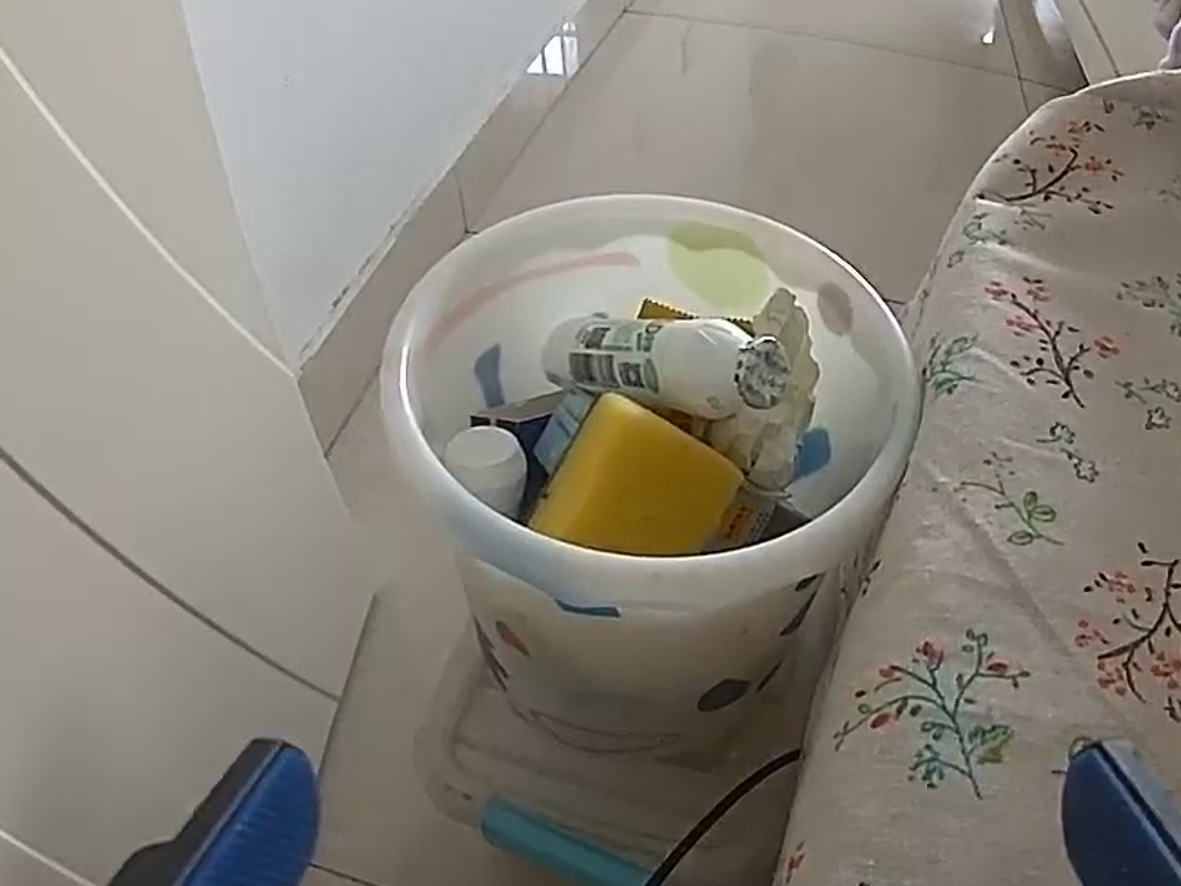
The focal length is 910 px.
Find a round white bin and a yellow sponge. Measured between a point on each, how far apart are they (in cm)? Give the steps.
Round white bin: at (614, 650), depth ≈ 31.4 cm
Yellow sponge: at (631, 483), depth ≈ 31.9 cm
Offset in the image plane ≈ 5.9 cm
Depth offset = 31.9 - 31.4 = 0.5 cm
Total distance = sqrt(offset in the image plane^2 + depth offset^2) = sqrt(5.9^2 + 0.5^2) = 5.9 cm
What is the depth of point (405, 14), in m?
0.631
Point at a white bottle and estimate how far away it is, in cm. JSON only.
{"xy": [704, 369], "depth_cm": 32.4}
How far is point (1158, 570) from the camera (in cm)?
25.1
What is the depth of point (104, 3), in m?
0.225
